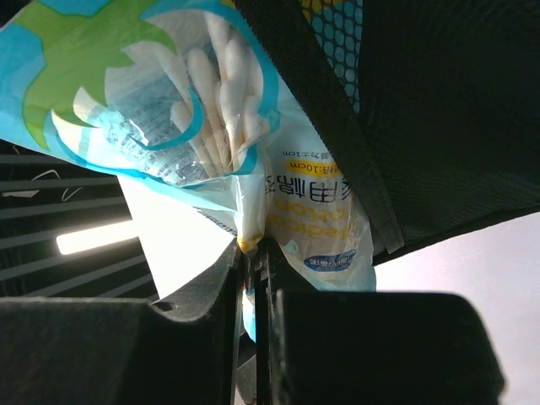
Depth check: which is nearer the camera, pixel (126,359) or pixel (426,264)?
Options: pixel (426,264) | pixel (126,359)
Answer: pixel (126,359)
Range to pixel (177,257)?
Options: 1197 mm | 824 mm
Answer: 824 mm
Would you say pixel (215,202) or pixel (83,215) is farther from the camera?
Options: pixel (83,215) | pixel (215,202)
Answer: pixel (83,215)
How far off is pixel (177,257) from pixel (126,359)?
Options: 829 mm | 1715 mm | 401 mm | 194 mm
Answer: 829 mm
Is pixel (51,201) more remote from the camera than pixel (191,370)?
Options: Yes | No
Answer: Yes
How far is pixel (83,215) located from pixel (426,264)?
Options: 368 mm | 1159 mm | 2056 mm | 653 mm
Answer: 2056 mm
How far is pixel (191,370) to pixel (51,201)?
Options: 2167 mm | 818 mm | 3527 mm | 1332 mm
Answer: 2167 mm
